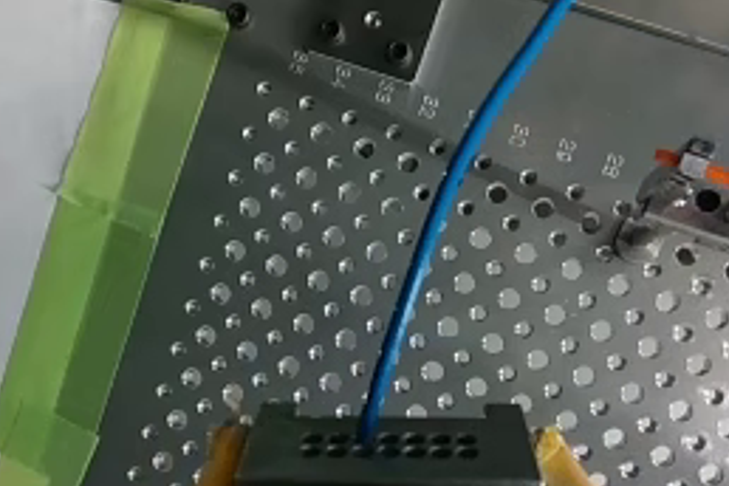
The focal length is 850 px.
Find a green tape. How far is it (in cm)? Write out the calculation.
Location: (168, 38)
Opposite edges: (24, 316), (121, 346)
Span in the image = √((121 − 24)² + (346 − 316)²) = 102 px
True span ≈ 4.8 cm
Distance from the camera = focal length × true span ÷ span in the image = 850 × 4.8 ÷ 102 = 40.0 cm
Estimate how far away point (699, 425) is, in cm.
34.8
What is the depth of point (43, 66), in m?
0.383
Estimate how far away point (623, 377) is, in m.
0.351
